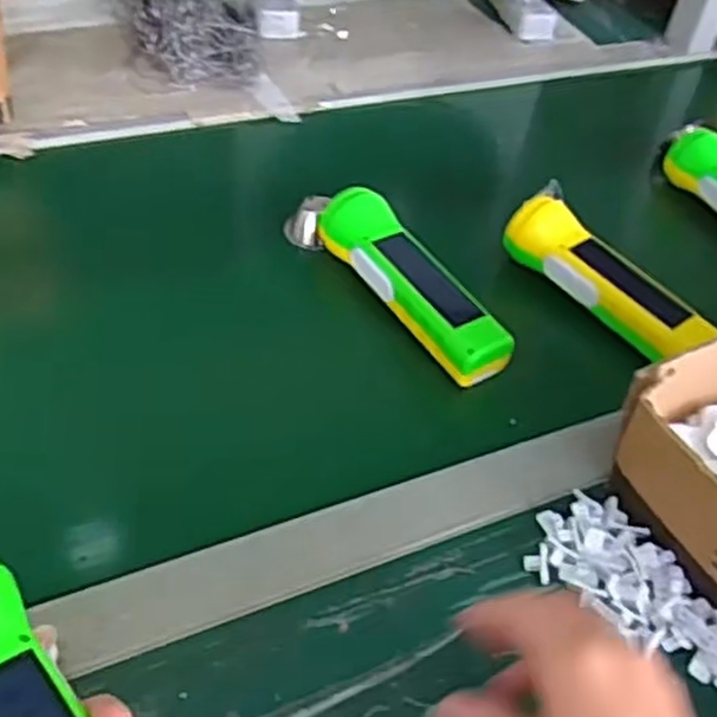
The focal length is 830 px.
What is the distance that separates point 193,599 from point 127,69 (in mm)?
527

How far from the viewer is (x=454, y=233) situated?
108.4 cm

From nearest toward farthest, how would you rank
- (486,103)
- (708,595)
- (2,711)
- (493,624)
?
1. (2,711)
2. (493,624)
3. (708,595)
4. (486,103)

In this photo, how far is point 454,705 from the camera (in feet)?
1.09

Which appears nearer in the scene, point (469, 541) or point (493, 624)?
point (493, 624)

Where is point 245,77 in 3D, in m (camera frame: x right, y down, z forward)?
(-0.103, -0.257, 0.753)

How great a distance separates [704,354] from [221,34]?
21.30 inches

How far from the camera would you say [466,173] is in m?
1.05

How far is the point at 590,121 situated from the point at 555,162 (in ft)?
0.22

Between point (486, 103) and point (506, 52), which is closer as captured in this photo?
point (506, 52)

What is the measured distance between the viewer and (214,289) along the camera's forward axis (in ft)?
3.39

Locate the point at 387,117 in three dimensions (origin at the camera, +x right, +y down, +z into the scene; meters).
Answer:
(0.034, -0.285, 0.972)

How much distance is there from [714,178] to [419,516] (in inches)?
16.27

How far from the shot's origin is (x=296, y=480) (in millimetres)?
1078

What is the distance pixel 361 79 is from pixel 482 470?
1.513ft

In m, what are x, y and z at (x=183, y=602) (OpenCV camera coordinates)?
(-0.086, 0.121, 0.411)

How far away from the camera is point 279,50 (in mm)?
831

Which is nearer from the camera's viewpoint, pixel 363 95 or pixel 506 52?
pixel 363 95

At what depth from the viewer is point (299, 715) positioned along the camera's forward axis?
0.37 metres

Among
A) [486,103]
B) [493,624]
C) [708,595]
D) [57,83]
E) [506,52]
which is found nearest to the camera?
[493,624]

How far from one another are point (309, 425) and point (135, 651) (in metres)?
0.69

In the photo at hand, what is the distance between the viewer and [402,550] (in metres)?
0.44

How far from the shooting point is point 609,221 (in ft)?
3.46
